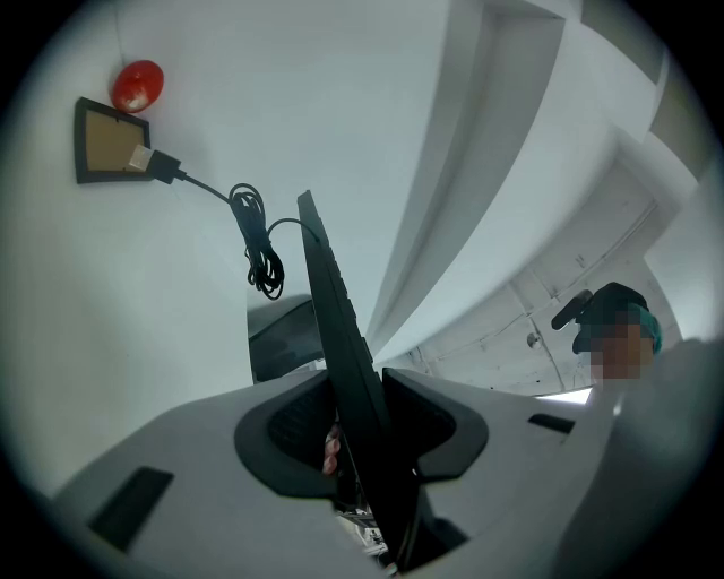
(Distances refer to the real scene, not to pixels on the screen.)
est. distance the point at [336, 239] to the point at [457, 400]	49.6 cm.
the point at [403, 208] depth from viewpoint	45.4 cm.
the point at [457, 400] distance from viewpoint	6.3 cm.
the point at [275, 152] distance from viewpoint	28.4 cm.
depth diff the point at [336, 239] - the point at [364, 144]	19.0 cm.
